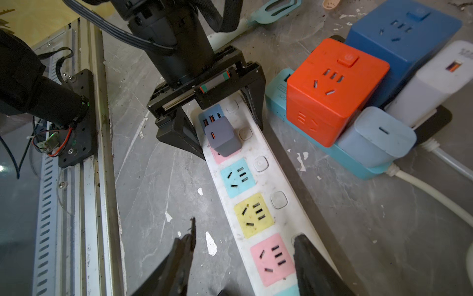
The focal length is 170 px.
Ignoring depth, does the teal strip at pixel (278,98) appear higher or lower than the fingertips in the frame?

higher

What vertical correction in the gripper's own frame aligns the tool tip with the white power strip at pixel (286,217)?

4.6 cm down

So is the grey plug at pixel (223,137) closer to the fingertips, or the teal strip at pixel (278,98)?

the grey plug

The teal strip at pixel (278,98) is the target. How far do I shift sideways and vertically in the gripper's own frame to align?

4.8 cm right, 4.7 cm up

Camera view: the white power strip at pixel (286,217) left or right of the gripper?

right

